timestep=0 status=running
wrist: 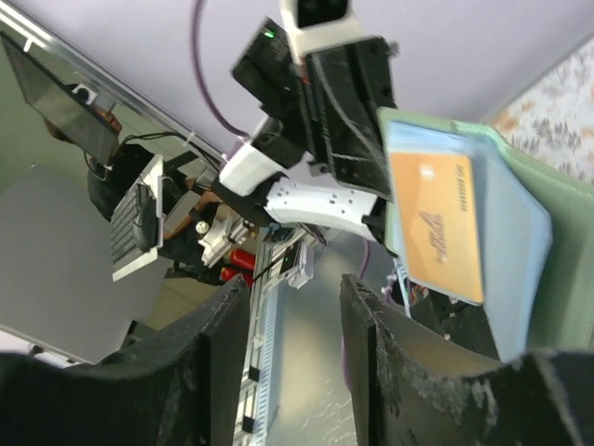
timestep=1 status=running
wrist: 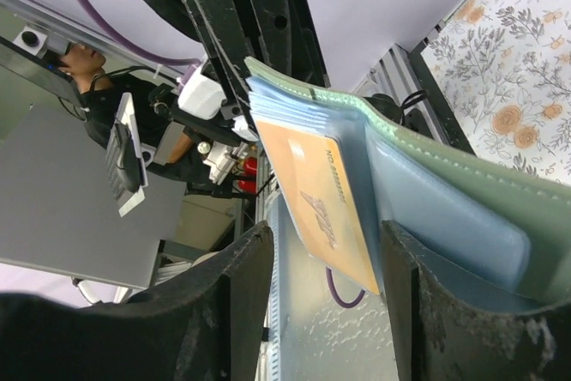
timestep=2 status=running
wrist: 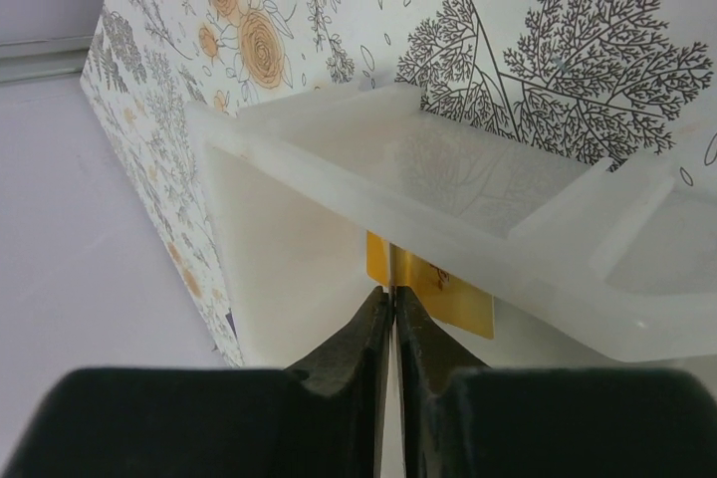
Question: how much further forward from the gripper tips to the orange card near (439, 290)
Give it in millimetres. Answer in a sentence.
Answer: The axial distance from the jaws to the orange card near (439, 290) is 26 mm.

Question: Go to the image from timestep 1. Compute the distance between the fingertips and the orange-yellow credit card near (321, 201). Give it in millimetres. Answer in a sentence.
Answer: From the fingertips, the distance to the orange-yellow credit card near (321, 201) comes to 11 mm.

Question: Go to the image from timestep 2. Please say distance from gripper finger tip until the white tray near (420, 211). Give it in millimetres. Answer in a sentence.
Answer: The gap from the gripper tips to the white tray near (420, 211) is around 68 mm.

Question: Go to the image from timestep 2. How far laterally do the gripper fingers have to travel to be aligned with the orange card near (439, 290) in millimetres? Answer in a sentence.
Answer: Measured sideways from the fingers, the position of the orange card near (439, 290) is 20 mm to the right.

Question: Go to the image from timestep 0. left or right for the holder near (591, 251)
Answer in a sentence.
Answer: With the gripper as reference, the holder near (591, 251) sits to the right.

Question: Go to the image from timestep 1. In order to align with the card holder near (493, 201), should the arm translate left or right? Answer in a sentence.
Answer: Horizontally, the card holder near (493, 201) is offset from the gripper to the right.

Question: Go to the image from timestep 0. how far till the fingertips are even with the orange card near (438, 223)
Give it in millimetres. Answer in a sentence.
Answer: The orange card near (438, 223) lies ahead of the gripper tips, along the gripper axis, by 62 mm.

